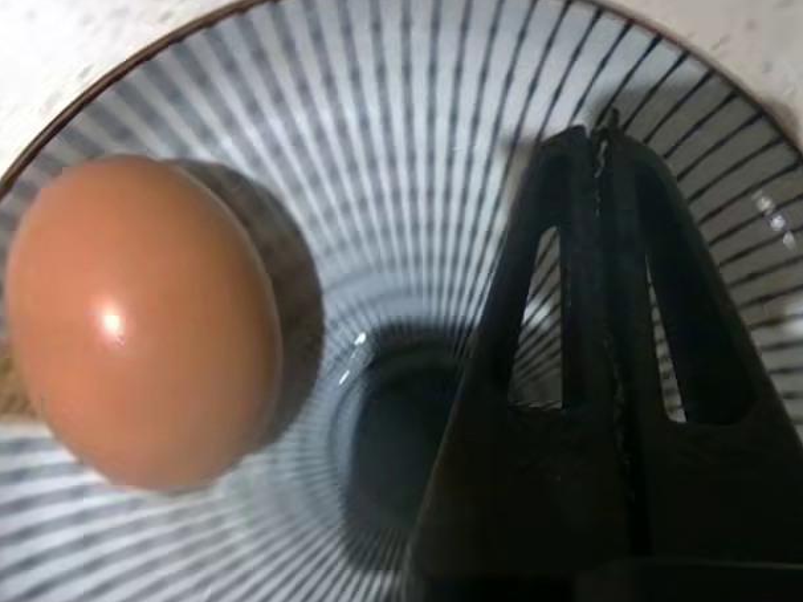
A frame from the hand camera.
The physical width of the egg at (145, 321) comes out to 4 centimeters.
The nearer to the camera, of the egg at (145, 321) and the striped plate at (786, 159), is the egg.
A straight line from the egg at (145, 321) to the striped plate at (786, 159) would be 12 centimeters long.
